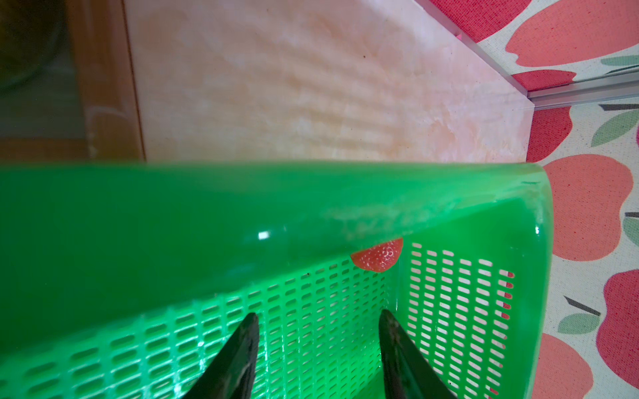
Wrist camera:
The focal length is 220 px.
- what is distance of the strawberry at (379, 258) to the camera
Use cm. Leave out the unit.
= 14.9
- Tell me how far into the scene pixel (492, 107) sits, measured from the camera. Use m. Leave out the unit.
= 0.304
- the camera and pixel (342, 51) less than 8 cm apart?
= no
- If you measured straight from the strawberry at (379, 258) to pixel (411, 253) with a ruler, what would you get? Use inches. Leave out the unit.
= 2.6
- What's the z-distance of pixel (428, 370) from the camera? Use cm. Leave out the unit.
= 6.4
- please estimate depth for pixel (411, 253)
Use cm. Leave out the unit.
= 20.0
